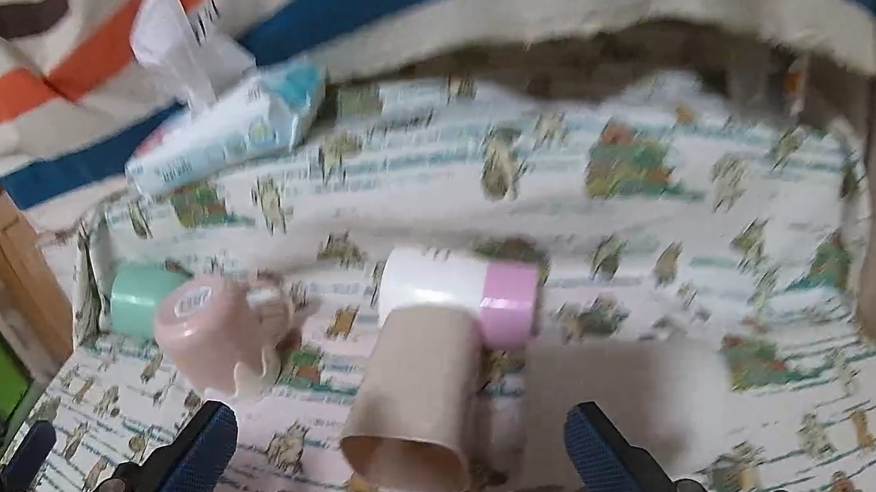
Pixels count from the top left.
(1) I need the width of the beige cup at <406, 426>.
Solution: 6.3 centimeters.
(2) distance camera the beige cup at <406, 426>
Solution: 18.7 centimeters.
